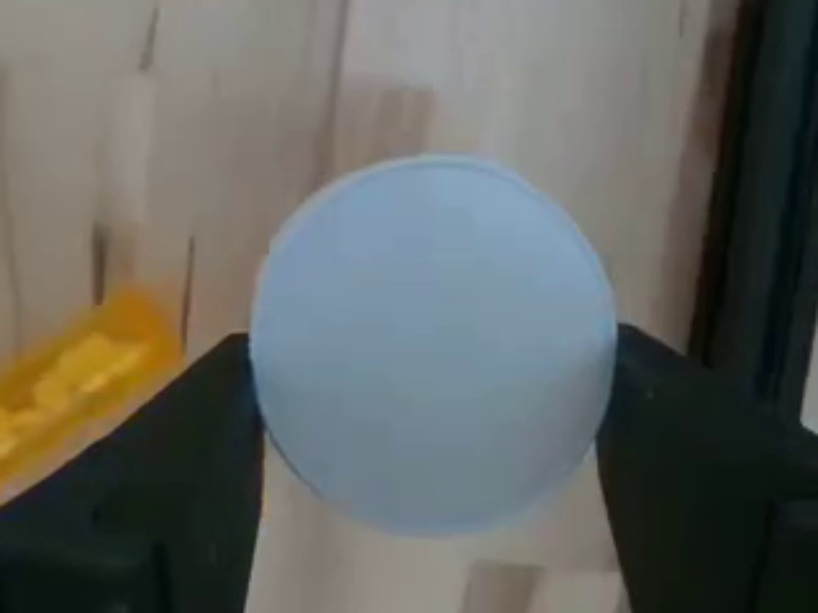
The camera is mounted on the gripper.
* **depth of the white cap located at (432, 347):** 9.4 cm.
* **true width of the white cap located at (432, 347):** 4.1 cm.
